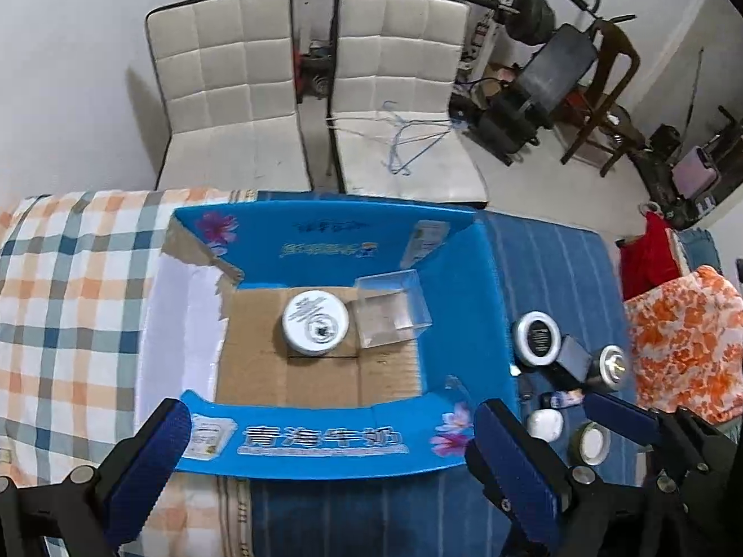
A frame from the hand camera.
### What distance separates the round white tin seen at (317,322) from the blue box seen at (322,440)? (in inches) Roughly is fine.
about 5 in

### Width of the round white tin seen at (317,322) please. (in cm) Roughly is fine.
about 7 cm

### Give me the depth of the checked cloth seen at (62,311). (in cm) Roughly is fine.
about 38 cm

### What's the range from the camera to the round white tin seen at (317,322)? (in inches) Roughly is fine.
about 14 in

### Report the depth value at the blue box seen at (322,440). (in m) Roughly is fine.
about 0.30 m

